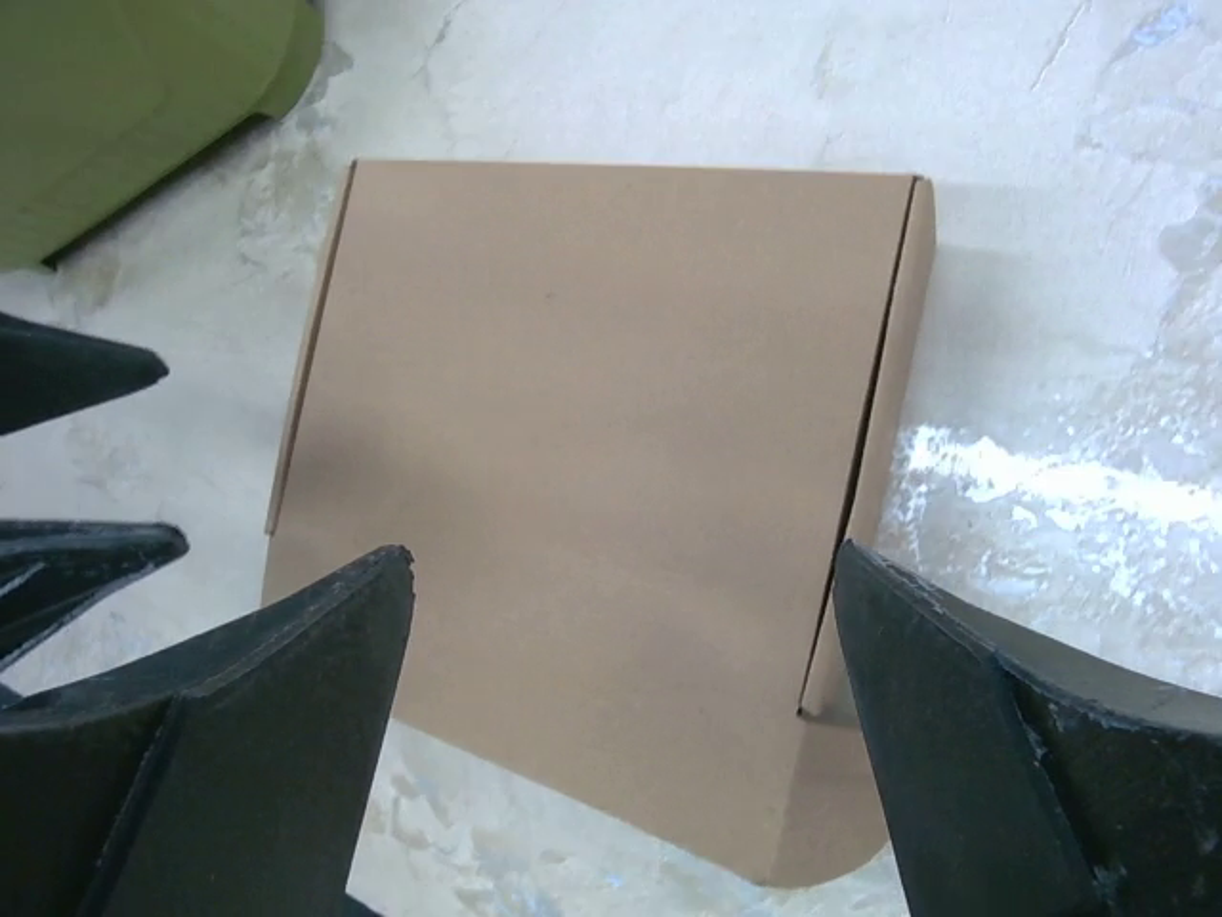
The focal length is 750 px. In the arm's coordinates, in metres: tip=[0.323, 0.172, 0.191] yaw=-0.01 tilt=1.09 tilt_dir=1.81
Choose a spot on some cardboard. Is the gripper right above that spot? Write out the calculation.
Cardboard: at (608, 386)
Where the gripper would land: (767, 572)
Error right in the picture ≈ -0.058 m
Error up in the picture ≈ 0.068 m
Picture right, in the arm's axes = (cos(yaw), sin(yaw)) = (cos(-0.01), sin(-0.01)) = (1.000, -0.010)
Picture up, in the arm's axes = (-sin(yaw), cos(yaw)) = (0.010, 1.000)
Move = error right × picture right + error up × picture up = -0.058 × (1.000, -0.010) + 0.068 × (0.010, 1.000) = (-0.057, 0.069) m
Target = tip + move = (0.323, 0.172) + (-0.057, 0.069) = (0.266, 0.241) m
Distance to move = √((-0.057)² + 0.069²) = 0.089 m
Lined up (within 0.02 m)? 0.089 ≥ 0.02, so no
